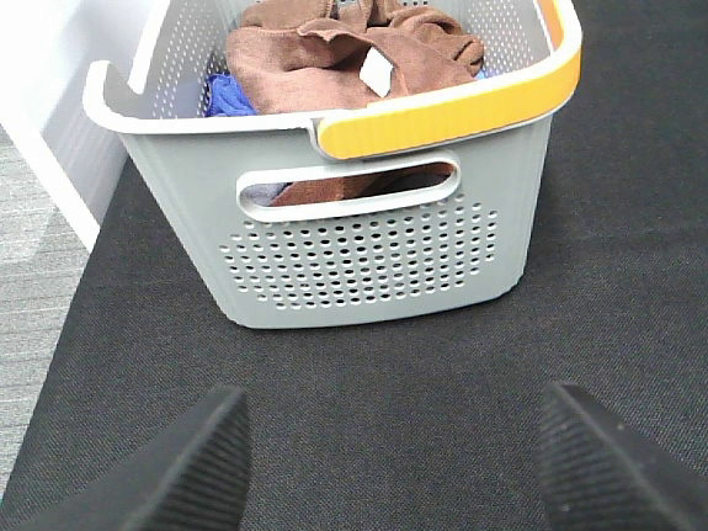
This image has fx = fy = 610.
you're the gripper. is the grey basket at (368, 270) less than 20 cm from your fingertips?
no
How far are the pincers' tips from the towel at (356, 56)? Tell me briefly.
The fingertips are 45.0 cm from the towel at (356, 56).
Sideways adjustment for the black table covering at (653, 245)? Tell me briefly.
About 20.4 cm to the right, I think.
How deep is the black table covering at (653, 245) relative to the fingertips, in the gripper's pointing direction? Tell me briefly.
Approx. 33.7 cm.
